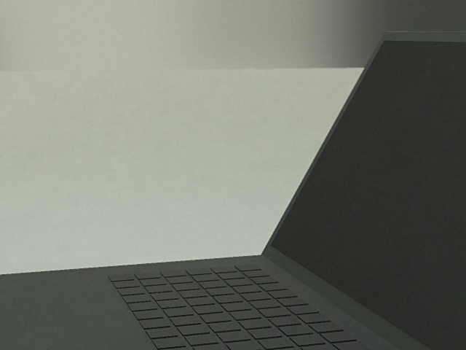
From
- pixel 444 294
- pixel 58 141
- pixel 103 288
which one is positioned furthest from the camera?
pixel 58 141

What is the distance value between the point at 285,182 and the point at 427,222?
2.053 feet

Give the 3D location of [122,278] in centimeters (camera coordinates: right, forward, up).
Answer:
(-7.8, 68.1, -7.4)

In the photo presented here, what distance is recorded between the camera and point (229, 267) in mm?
711

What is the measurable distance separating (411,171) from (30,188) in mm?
652

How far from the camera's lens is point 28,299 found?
0.634m

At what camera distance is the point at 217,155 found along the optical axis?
1.453 meters

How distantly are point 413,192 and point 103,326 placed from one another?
0.208 m

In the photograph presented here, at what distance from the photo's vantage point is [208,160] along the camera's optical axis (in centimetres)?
140.4

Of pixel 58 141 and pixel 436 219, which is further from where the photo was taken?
pixel 58 141

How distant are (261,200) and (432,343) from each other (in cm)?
56.8

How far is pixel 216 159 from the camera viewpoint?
141.2 cm

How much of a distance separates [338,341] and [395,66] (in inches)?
9.84

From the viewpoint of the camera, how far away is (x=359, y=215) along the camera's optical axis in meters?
0.646

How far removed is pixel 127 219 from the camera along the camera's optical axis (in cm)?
96.2

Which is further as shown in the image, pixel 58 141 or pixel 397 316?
pixel 58 141

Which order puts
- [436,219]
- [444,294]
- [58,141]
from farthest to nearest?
[58,141] > [436,219] > [444,294]

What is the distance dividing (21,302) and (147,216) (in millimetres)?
357

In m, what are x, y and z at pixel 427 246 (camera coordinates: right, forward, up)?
(0.112, 0.555, -0.041)

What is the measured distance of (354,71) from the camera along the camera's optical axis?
4353 millimetres

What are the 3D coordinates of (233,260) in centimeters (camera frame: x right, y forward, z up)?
(0.0, 73.8, -6.6)

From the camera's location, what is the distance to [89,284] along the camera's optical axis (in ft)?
2.204
